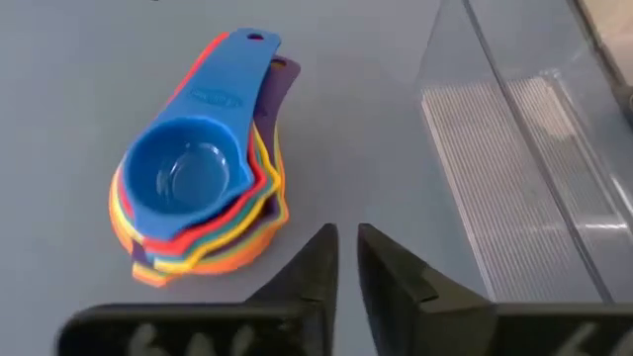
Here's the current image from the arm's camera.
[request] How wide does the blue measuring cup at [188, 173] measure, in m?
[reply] ~0.054 m.
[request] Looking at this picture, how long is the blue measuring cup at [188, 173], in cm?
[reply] ~9.5 cm.
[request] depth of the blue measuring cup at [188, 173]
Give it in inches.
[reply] ~6.5 in.
